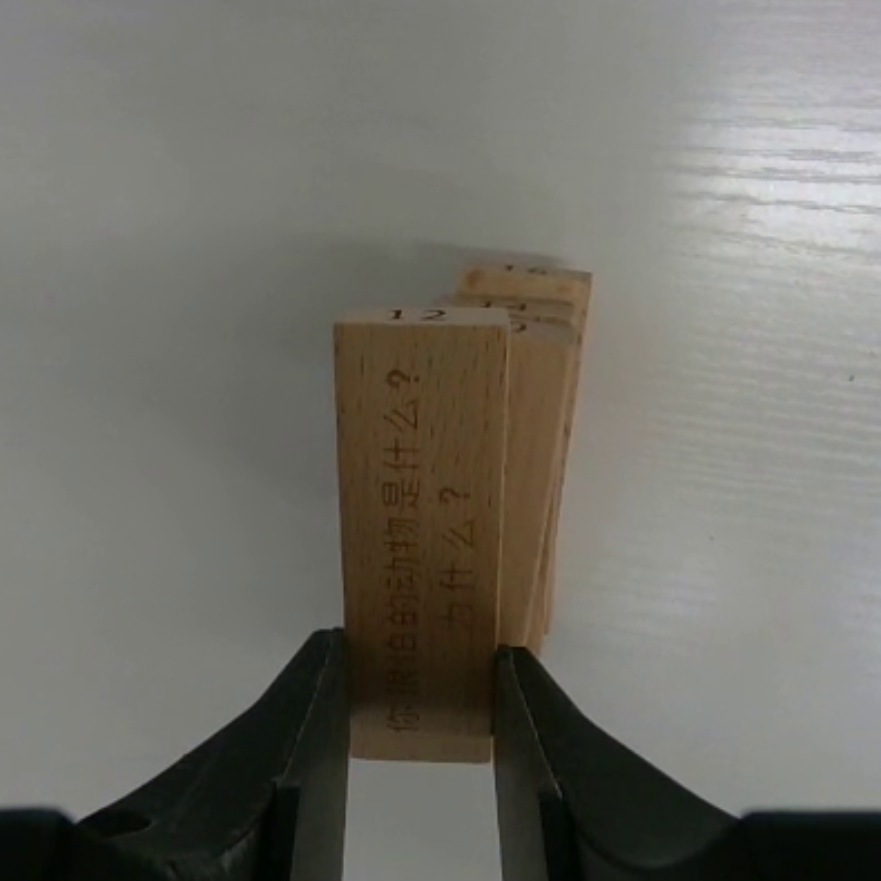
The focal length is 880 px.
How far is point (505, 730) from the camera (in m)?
0.12
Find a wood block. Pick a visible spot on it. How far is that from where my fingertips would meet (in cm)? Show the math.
Where the fingertips would meet: at (419, 660), depth ≈ 14.9 cm
Wood block: at (422, 375), depth ≈ 12.4 cm
Ahead = object depth - fingertip depth = 12.4 - 14.9 = -2.5 cm
Right of the fingertips ≈ 0.1 cm
Down from the fingertips ≈ -4.4 cm
Distance = √(ahead² + right² + down²) = √((-2.5)² + 0.1² + (-4.4)²) = 5.1 cm
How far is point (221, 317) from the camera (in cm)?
20.1
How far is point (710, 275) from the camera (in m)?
0.18
